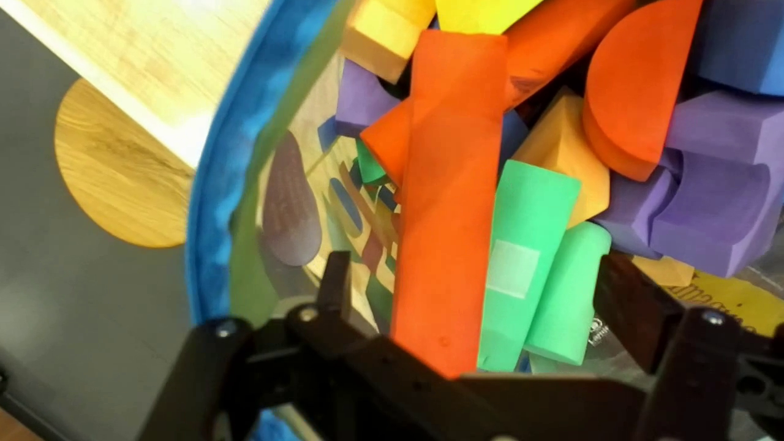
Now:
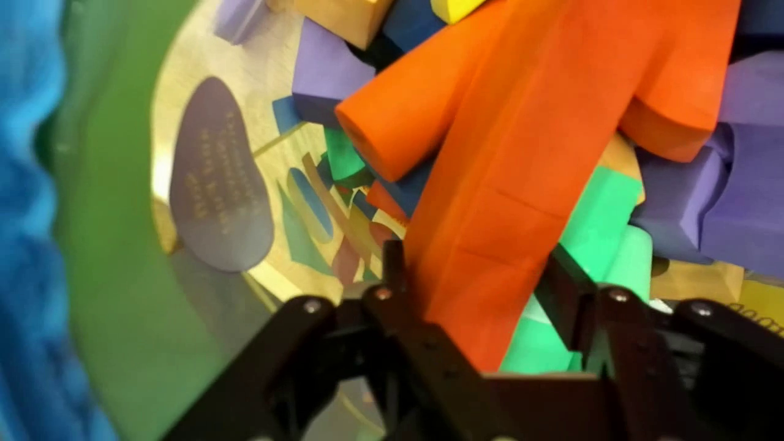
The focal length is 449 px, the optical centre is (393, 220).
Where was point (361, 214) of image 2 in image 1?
[384, 206]
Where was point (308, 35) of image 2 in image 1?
[347, 75]
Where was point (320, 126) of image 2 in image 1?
[352, 139]
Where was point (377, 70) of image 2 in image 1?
[399, 102]
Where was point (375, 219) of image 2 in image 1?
[396, 210]
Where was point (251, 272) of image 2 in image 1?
[308, 265]
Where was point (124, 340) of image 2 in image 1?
[247, 315]
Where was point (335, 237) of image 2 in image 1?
[364, 231]
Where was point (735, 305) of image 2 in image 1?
[691, 289]
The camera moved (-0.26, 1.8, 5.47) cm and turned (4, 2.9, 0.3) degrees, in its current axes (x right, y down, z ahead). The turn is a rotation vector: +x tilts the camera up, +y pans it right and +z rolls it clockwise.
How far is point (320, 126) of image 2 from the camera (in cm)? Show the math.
Same point in image 1: (352, 139)
Lens distortion: small
With the camera's turn undone = (352, 139) rotated by (-4, -2.9, -0.3) degrees = (329, 171)
Parallax in y = 171 − 126 = 45 px
Pixels from centre = 171 − 220 = -49 px
Depth = (focal length × move down − pixels from centre × move ahead) / parallax = (449 × 1.8 − (-49) × 5.47) / 45 = (808.2 − (-268.03)) / 45 = 1076.23 / 45 = 23.9 cm
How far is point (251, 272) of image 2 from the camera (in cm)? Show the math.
Same point in image 1: (308, 265)
Lens distortion: small
With the camera's turn undone = (308, 265) rotated by (-4, -2.9, -0.3) degrees = (284, 298)
Parallax in x = 284 − 251 = 33 px
Pixels from centre = 284 − 393 = -109 px
Depth = (focal length × move right − pixels from centre × move ahead) / parallax = (449 × (-0.26) − (-109) × 5.47) / 33 = (-116.74 − (-596.23)) / 33 = 479.49 / 33 = 14.5 cm
